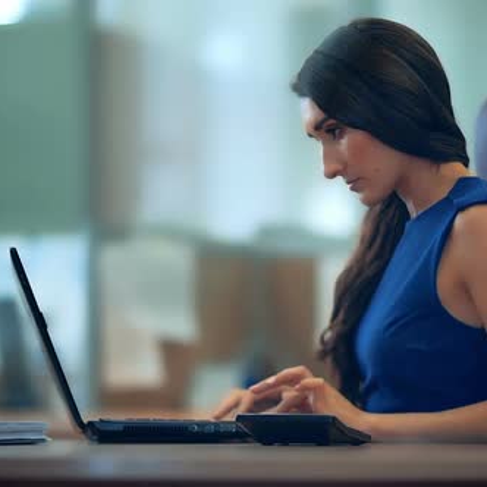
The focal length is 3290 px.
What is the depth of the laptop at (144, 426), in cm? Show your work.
Endpoints: (8, 250), (248, 442)
True size ~ 36.3 cm
Apparent size = sqrt((248 - 8)**2 + (442 - 250)**2) = 307 px
Distance = focal length * true size / apparent size = 3290 * 36.3 / 307 = 389.0 cm
